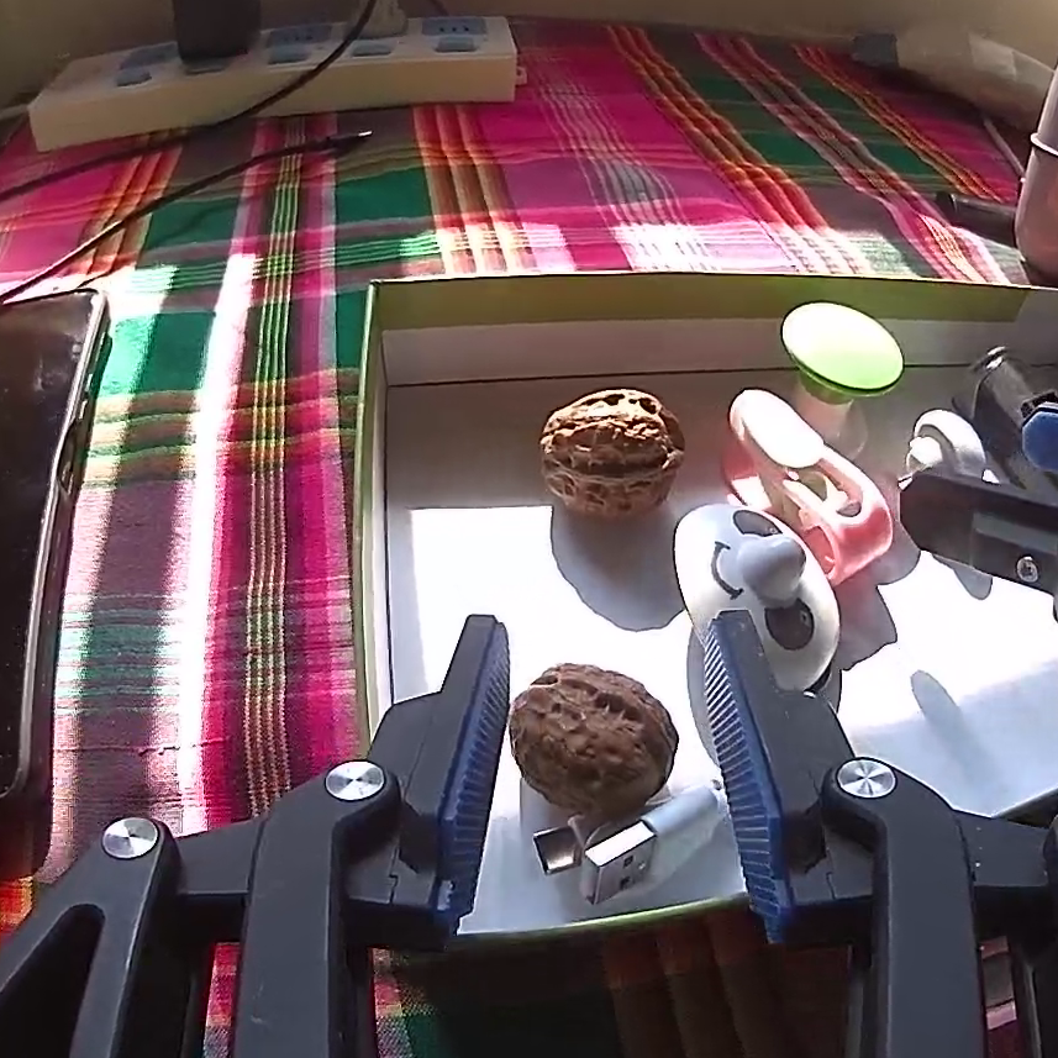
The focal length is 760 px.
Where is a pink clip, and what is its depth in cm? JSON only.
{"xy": [780, 468], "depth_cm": 17.3}
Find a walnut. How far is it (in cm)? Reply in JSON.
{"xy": [595, 742], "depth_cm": 11.9}
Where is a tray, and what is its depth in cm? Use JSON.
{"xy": [458, 530], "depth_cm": 17.4}
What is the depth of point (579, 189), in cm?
28.9
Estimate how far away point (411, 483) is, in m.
0.181
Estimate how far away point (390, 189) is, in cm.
27.6
